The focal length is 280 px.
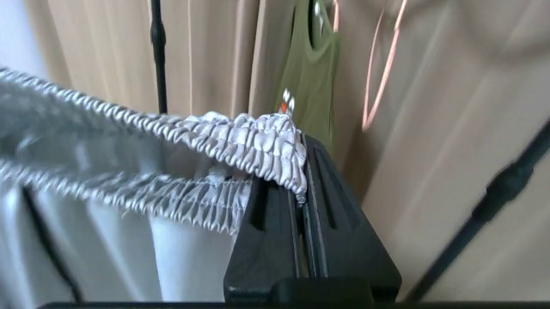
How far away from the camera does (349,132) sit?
68.0 cm

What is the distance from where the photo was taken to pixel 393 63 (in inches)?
21.91

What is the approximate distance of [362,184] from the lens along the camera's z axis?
2.417 feet

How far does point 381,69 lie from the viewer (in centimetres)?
57.2

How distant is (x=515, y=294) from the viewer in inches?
24.31

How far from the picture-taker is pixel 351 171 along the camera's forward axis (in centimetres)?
72.8

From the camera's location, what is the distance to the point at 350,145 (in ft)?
2.28
